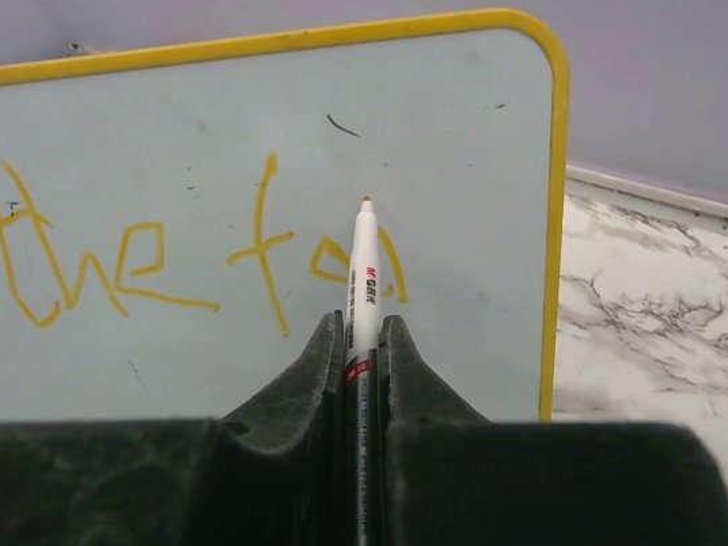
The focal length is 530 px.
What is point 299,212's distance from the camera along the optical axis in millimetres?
208

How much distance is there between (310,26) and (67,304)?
1.283ft

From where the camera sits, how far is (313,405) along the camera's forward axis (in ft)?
0.28

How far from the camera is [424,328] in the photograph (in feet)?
0.75

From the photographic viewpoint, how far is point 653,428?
33 mm

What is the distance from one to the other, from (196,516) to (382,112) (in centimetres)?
16.7

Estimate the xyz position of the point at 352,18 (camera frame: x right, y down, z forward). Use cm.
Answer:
(-1.1, -23.8, 49.0)

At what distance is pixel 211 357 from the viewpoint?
248 mm

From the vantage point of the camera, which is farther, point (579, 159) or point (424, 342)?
point (579, 159)

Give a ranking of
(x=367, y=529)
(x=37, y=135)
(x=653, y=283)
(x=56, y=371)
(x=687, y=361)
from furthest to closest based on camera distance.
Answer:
(x=653, y=283) → (x=687, y=361) → (x=56, y=371) → (x=37, y=135) → (x=367, y=529)

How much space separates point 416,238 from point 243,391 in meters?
0.12

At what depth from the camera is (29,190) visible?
8.30 inches

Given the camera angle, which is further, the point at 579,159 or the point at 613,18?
the point at 579,159

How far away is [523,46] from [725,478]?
6.68 inches

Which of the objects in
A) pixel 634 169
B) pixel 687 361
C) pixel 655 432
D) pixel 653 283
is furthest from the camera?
pixel 634 169

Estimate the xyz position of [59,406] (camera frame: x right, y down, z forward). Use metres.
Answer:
(-0.147, 0.065, 0.265)

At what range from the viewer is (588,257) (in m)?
0.42

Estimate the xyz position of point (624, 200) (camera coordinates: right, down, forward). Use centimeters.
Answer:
(23.1, -6.5, 45.9)

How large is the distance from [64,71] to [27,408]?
166 millimetres

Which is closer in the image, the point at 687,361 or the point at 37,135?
the point at 37,135

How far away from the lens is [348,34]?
0.578 feet

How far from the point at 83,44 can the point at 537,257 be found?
0.76 meters

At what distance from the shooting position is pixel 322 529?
79 mm
